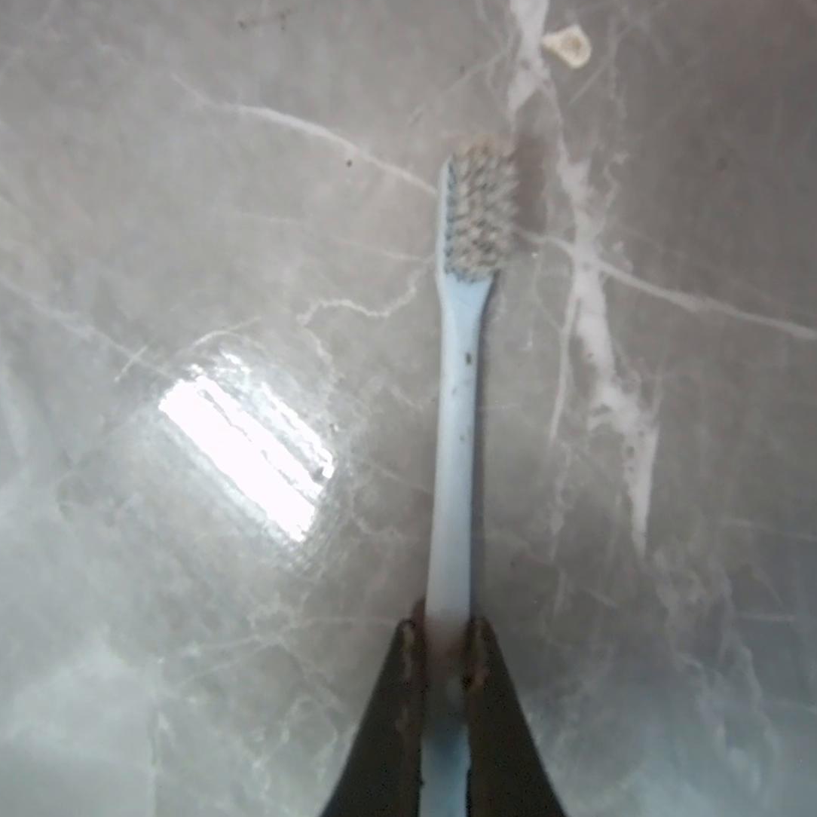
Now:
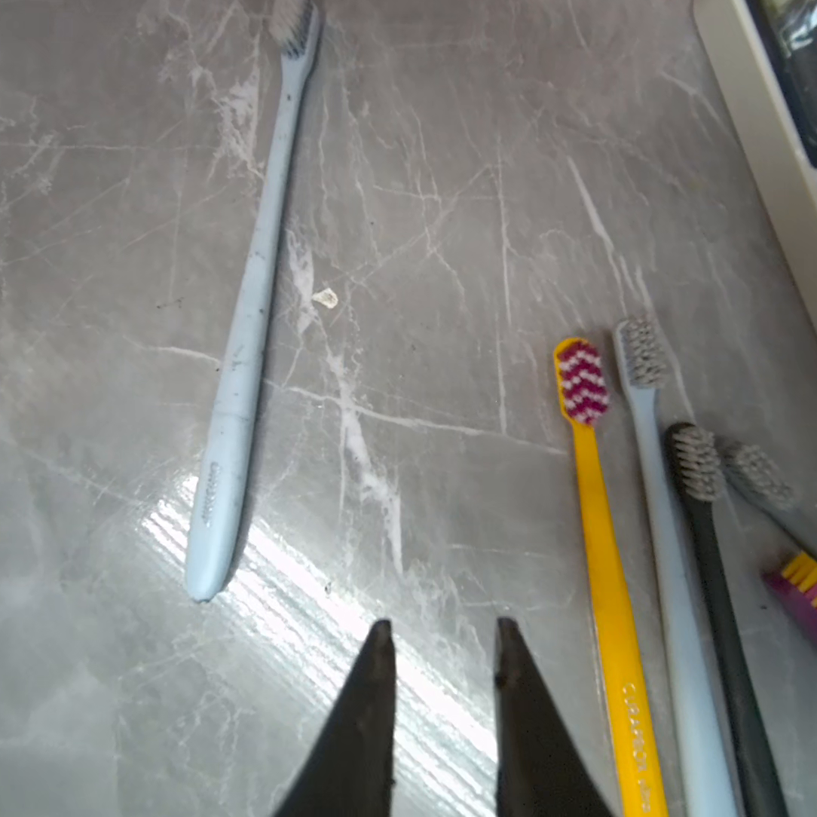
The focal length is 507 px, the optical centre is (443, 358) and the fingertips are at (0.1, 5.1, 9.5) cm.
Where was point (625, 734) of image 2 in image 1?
out of view
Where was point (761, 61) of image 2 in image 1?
out of view
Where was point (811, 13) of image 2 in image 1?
out of view
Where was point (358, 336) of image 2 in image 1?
[621, 129]
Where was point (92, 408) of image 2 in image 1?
[112, 208]
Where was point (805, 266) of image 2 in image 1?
out of view
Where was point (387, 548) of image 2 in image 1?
[623, 512]
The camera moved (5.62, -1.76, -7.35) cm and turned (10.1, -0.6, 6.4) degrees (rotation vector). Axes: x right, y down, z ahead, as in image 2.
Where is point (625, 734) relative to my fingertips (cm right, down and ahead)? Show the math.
In image 1: out of view, so can't triangulate
Estimated depth ~ 14.9 cm
Right of the camera ~ 5.4 cm
Down from the camera ~ 10.3 cm
Offset = (right, down, depth) - fingertips = (5.4, 10.3, 14.9) - (0.1, 5.1, 9.5) = (5.3, 5.2, 5.4) cm
Between the fingers? no
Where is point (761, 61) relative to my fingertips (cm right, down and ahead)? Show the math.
In image 1: out of view, so can't triangulate
Estimated depth ~ 14.8 cm
Right of the camera ~ 9.3 cm
Down from the camera ~ -8.1 cm
Offset = (right, down, depth) - fingertips = (9.3, -8.1, 14.8) - (0.1, 5.1, 9.5) = (9.2, -13.2, 5.3) cm
Between the fingers? no
